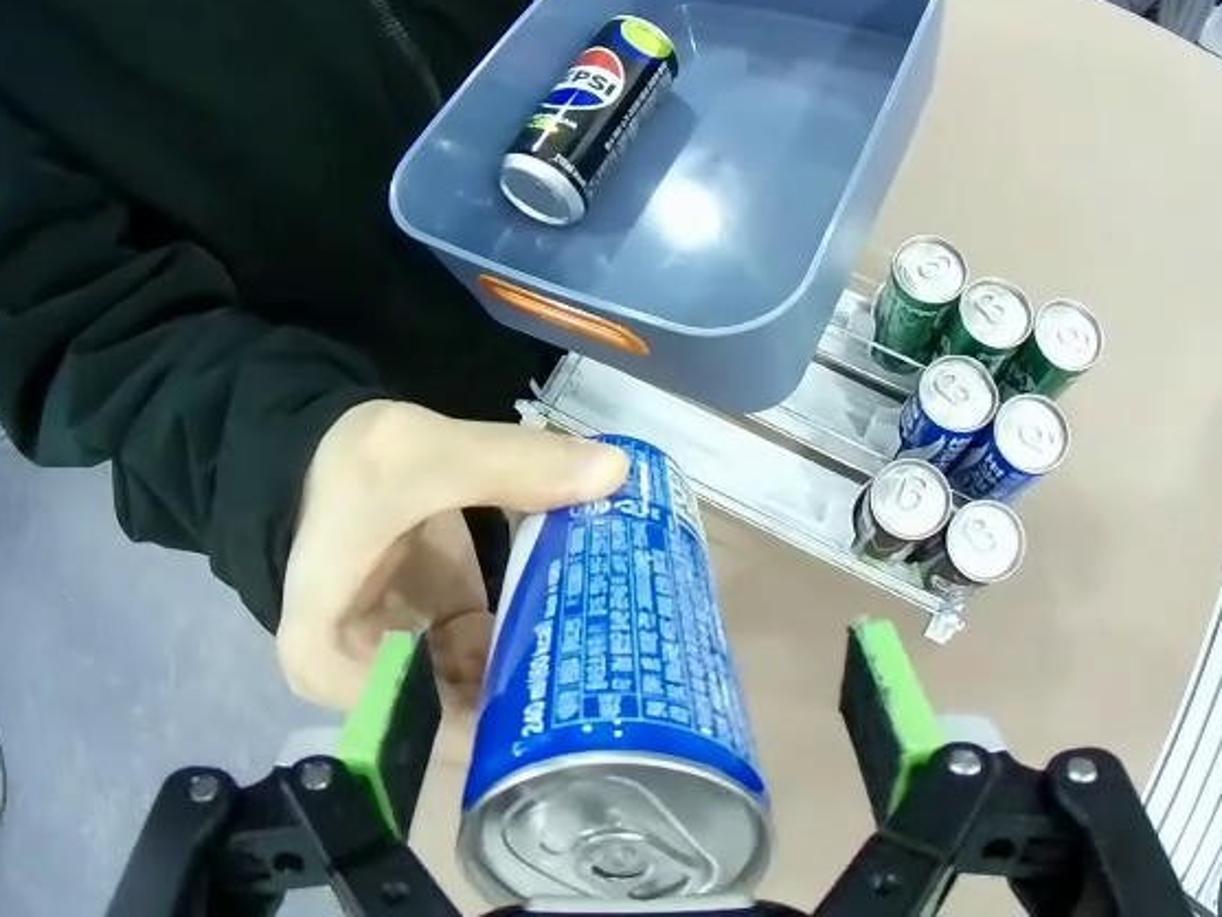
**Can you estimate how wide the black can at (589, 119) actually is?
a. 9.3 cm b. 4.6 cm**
b

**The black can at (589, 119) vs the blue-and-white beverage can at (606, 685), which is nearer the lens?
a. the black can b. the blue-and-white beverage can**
b

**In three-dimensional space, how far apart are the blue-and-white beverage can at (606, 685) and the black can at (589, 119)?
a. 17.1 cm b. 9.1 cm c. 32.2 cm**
c

